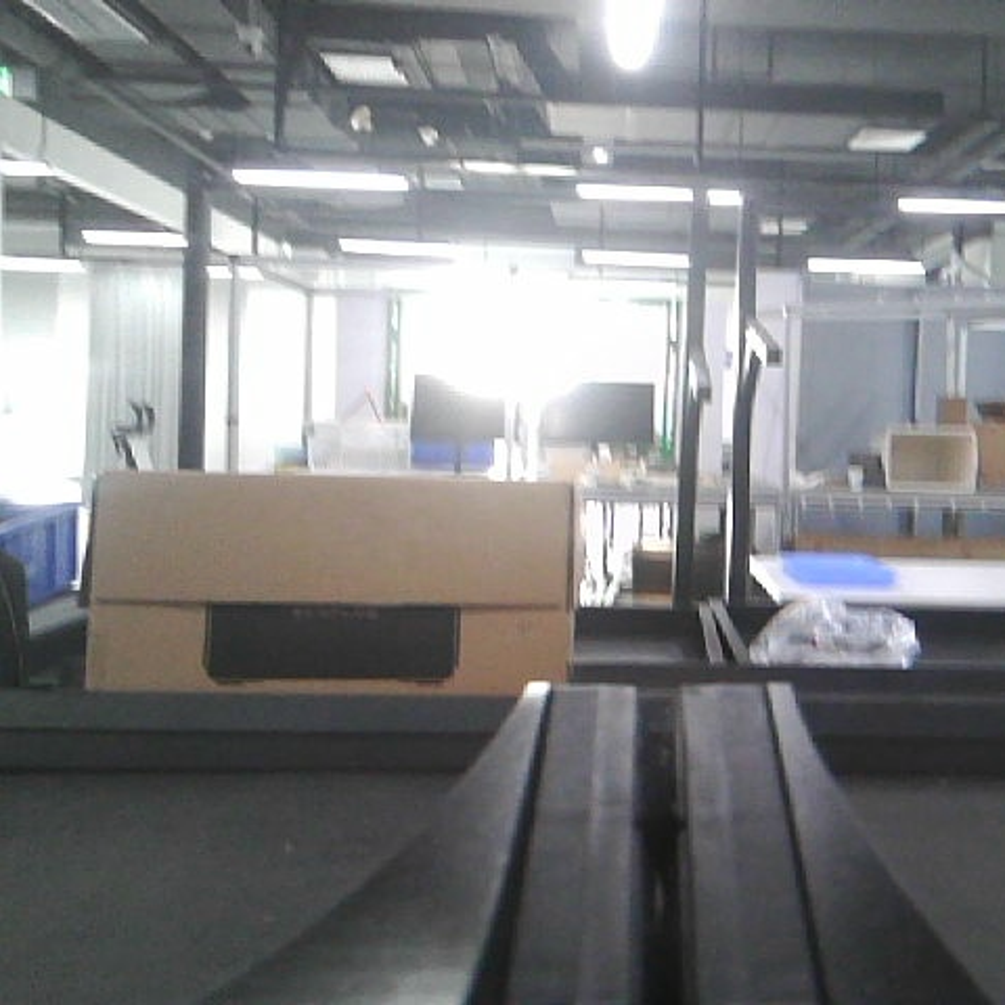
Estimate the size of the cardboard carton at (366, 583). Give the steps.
True span ≈ 47.9 cm
Edge pixels: (93, 581), (573, 585)
Apparent span = sqrt((573 - 93)^2 + (585 - 581)^2) = 480 px
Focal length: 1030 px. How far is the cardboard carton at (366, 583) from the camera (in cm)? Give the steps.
Depth = focal length * true span / apparent span = 1030 * 47.9 / 480 = 102.8 cm
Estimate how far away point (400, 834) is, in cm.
88.9
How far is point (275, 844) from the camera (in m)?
0.870
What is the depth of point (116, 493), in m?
1.071
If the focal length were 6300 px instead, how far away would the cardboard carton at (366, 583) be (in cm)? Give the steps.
Depth = focal length * true span / apparent span = 6300 * 47.9 / 480 = 628.7 cm
